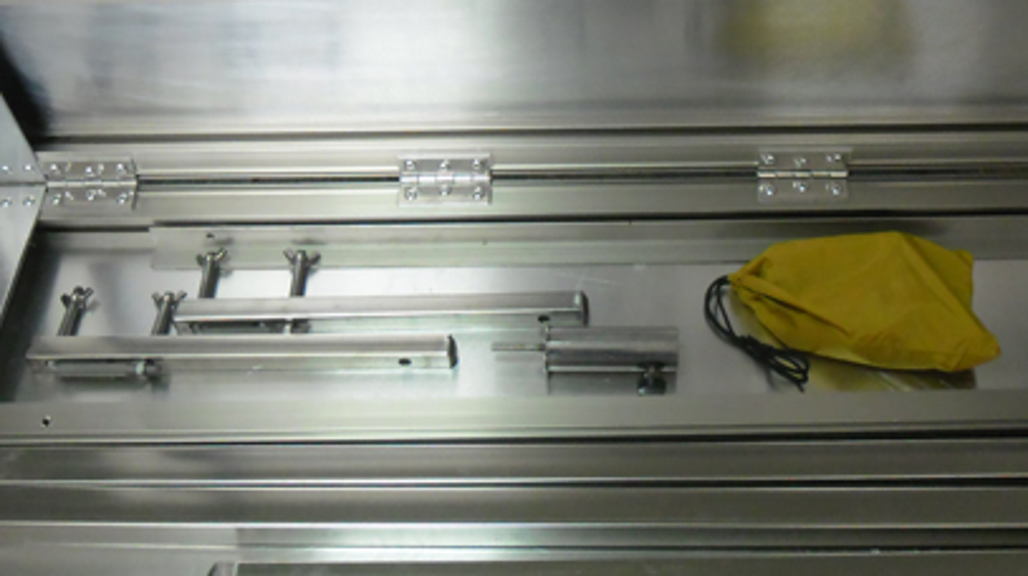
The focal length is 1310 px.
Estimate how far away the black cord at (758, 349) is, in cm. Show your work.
Endpoints: (706, 289), (804, 389)
Physical span ≈ 11.1 cm
Apparent span = √((804 - 706)² + (389 - 289)²) = 140 px
Depth = focal length × physical span / apparent span = 1310 × 11.1 / 140 = 103.9 cm
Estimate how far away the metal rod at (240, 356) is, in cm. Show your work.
Endpoints: (29, 359), (456, 351)
Physical span ≈ 35.0 cm
Apparent span = √((456 - 29)² + (359 - 351)²) = 427 px
Depth = focal length × physical span / apparent span = 1310 × 35.0 / 427 = 107.4 cm
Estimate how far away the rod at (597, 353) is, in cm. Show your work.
Endpoints: (492, 348), (679, 348)
Physical span ≈ 14.7 cm
Apparent span = 679 - 492 = 187 px
Depth = focal length × physical span / apparent span = 1310 × 14.7 / 187 = 103.0 cm
